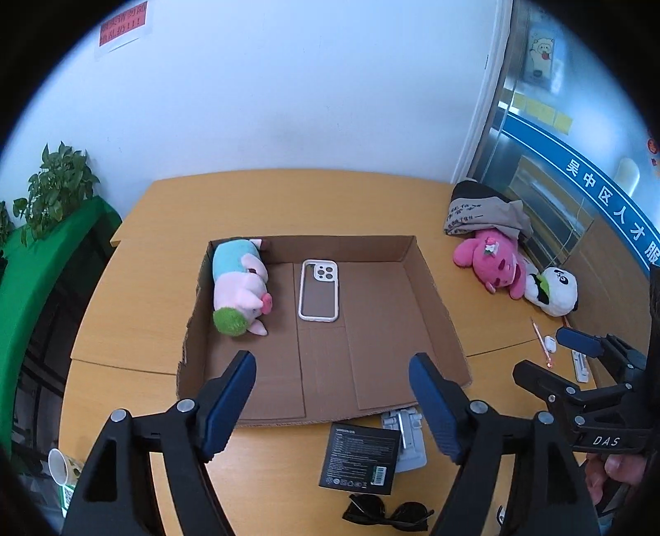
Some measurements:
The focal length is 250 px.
> Tell me: the shallow cardboard tray near x=437, y=322 or the pink pig plush near x=241, y=288, which is nearer the camera? Tell me briefly.
The pink pig plush, by the look of it.
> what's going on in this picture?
a gripper with dark jaws is over a wooden table that holds a shallow cardboard box with a plush toy and a phone case in it, with more toys, sunglasses and other bits around it.
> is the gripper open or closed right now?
it's open, with its two jaws well apart.
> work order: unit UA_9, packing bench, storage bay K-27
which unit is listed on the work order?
unit UA_9
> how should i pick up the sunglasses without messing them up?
hold them gently by the frame and keep off the lenses so they don't get scratched or smudged.
